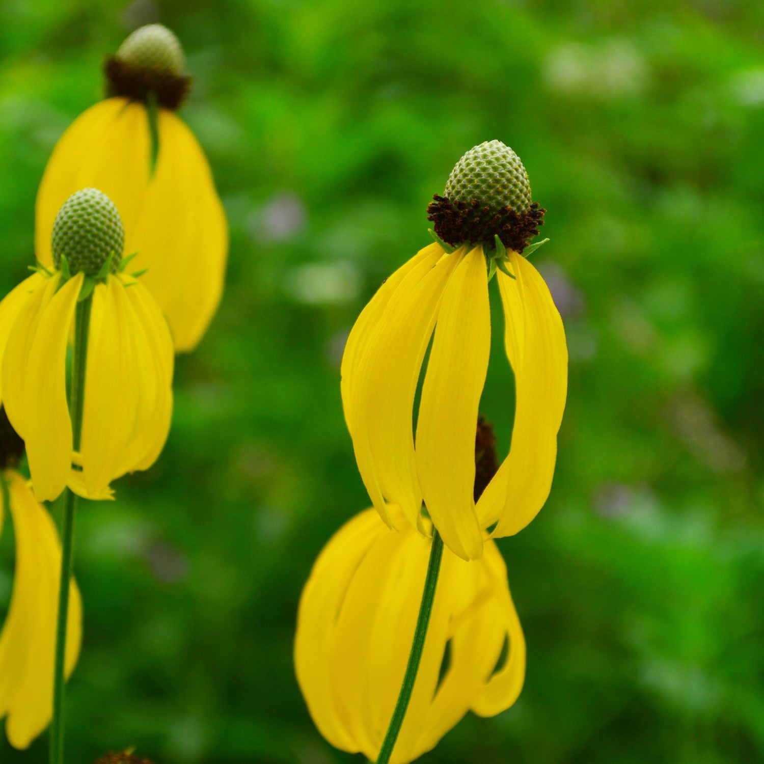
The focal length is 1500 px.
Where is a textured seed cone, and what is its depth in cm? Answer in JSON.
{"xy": [487, 200], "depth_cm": 22.8}
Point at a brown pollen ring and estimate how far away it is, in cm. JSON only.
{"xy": [484, 223], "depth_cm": 22.9}
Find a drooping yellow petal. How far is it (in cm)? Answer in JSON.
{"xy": [455, 407], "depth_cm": 21.7}
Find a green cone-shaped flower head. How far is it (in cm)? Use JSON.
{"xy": [88, 233], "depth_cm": 23.9}
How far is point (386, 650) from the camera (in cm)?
26.2
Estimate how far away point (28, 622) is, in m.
0.270
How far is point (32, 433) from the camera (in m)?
0.225
